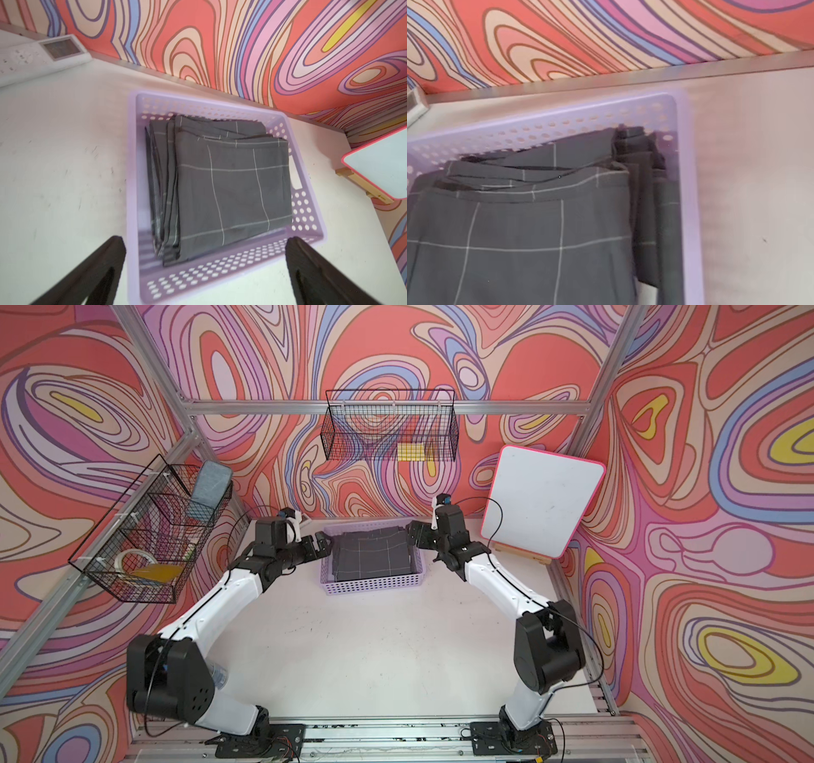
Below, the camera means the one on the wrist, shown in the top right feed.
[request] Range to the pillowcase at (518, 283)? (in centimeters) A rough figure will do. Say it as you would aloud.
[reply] Thirty-two centimetres.
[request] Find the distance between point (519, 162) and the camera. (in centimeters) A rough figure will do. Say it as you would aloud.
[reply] Thirty-seven centimetres.
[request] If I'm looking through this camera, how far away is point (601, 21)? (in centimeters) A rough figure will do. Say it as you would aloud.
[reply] Forty-two centimetres.
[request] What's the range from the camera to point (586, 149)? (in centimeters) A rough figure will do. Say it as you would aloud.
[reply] Thirty-five centimetres.
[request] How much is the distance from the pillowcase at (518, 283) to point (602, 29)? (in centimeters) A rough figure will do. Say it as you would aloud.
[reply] Twenty-seven centimetres.
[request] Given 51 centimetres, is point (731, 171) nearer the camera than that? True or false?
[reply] True.
